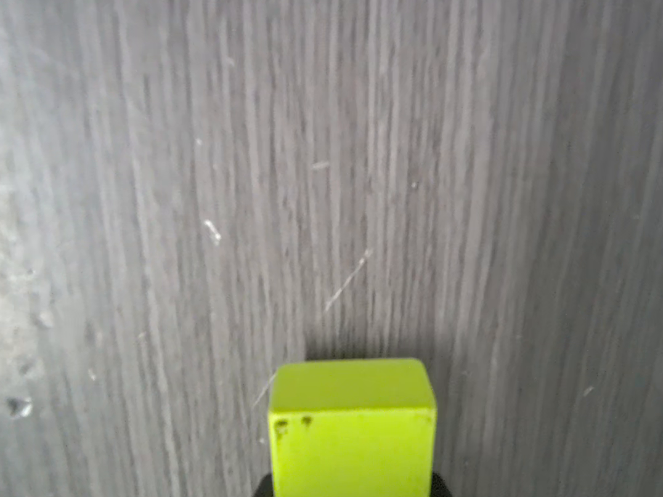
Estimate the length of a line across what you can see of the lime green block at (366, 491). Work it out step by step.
Actual span: about 2.8 cm
Edge pixels: (274, 491), (429, 491)
Apparent span = 429 - 274 = 155 px
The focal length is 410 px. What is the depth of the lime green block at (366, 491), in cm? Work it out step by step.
Distance from the camera = focal length * actual span / apparent span = 410 * 2.8 / 155 = 7.4 cm
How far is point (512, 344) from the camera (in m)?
0.097
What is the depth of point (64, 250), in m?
0.077
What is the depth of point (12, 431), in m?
0.085
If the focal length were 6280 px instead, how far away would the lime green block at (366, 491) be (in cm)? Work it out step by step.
Distance from the camera = focal length * actual span / apparent span = 6280 * 2.8 / 155 = 113.4 cm
